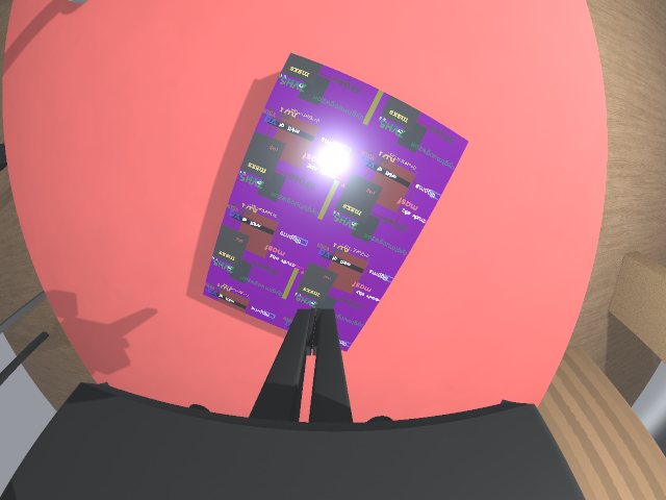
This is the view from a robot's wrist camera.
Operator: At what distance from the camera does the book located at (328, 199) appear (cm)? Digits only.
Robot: 21.8
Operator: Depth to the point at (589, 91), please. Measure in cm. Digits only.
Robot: 18.7
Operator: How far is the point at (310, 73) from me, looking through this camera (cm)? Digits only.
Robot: 18.1
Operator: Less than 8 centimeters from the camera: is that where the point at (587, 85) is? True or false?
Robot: False.
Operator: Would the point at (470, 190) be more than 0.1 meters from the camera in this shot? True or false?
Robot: True.
